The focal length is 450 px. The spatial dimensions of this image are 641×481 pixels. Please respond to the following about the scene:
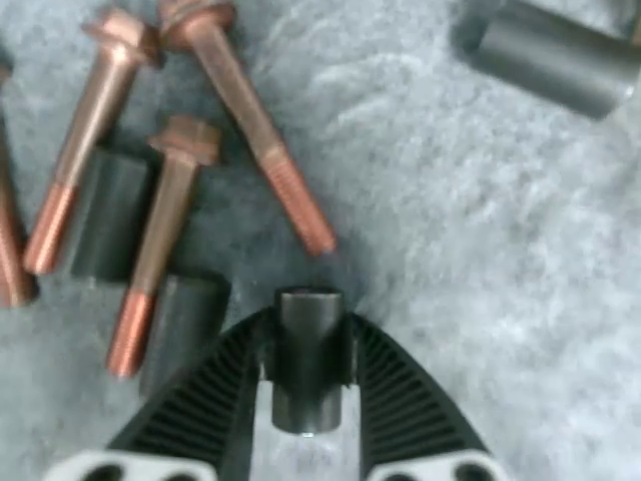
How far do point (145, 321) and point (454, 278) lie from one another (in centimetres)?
8.3

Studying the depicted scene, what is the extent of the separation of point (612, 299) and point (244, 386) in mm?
93

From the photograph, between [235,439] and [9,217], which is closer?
[235,439]

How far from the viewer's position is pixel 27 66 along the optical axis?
0.125 m

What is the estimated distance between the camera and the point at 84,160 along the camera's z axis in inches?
4.72

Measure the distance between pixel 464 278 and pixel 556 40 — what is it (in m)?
0.059

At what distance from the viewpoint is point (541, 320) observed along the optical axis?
0.117m

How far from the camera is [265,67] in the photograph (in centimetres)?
11.8

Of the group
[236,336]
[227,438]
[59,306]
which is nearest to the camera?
[227,438]

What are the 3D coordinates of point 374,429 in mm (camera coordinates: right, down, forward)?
(8, 36, 86)

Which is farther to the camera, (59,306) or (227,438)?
(59,306)

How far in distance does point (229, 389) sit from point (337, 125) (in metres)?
0.069

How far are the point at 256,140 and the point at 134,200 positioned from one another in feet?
0.113

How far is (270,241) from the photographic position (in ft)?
0.402

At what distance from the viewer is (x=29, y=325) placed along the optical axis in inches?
5.18

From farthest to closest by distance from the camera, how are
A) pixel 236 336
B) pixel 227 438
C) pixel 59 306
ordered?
pixel 59 306
pixel 236 336
pixel 227 438

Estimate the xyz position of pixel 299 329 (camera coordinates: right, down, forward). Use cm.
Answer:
(-0.8, 2.1, 10.7)

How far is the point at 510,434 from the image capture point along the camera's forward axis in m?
0.120

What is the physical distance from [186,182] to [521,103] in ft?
0.283

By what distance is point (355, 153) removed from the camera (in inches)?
4.65

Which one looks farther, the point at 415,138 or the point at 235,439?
the point at 415,138

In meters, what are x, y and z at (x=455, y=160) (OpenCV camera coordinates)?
(0.032, -0.020, 0.116)

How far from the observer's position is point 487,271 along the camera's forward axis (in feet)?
0.384
